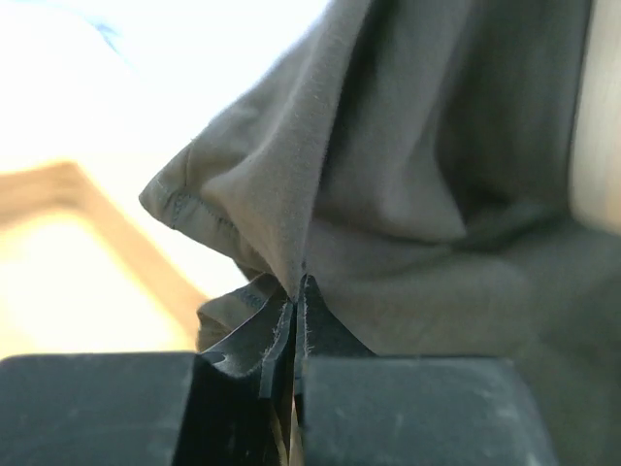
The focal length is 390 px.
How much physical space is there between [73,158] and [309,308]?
236 mm

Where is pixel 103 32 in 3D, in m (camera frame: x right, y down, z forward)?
(-0.284, -0.275, 0.514)

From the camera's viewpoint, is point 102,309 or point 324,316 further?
point 102,309

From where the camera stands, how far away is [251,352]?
0.077 metres

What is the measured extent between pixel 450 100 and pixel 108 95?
390mm

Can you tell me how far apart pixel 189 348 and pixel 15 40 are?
377 millimetres

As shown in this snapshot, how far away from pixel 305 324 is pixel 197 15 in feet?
1.548

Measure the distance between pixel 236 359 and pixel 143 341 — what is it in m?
0.203

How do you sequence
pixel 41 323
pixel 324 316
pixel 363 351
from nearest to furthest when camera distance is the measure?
pixel 363 351, pixel 324 316, pixel 41 323

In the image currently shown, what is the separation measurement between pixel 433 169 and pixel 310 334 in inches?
3.86

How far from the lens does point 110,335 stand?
23.8 centimetres

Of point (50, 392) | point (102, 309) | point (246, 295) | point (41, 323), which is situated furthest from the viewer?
point (102, 309)

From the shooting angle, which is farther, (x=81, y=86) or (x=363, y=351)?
(x=81, y=86)

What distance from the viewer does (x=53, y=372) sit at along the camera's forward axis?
3.3 centimetres

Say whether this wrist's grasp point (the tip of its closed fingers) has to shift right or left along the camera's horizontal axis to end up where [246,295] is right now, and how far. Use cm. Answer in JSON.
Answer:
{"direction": "left", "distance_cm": 1.9}

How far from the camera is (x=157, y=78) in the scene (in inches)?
19.50

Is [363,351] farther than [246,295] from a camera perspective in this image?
No

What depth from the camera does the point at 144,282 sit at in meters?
0.273

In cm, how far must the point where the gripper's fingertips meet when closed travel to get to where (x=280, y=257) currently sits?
3.4

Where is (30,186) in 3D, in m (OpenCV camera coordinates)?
(-0.187, -0.032, 0.251)

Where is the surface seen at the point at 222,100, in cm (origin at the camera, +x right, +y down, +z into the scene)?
(-10.9, -16.3, 46.2)

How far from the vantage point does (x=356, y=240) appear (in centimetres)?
15.5

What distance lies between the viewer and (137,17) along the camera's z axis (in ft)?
1.672

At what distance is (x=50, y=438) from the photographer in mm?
30

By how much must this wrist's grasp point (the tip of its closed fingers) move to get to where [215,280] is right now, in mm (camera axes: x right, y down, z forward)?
(-58, 10, 102)

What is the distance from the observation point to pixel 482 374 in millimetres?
33

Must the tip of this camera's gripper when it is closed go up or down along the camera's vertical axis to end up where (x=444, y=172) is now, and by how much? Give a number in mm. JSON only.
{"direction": "up", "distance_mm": 46}
